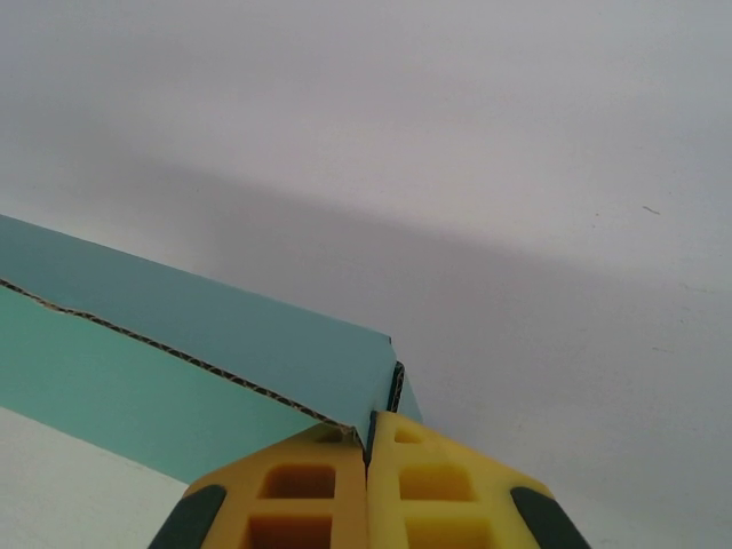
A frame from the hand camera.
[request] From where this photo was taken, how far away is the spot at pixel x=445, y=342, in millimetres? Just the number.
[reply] 209
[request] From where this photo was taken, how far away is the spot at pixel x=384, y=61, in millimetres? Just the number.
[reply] 289
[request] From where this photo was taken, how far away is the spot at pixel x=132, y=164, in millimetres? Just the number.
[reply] 296
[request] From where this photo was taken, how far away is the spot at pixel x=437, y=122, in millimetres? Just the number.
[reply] 261
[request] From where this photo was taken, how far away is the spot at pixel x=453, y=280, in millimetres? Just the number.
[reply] 220
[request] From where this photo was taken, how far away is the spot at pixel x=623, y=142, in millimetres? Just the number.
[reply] 233
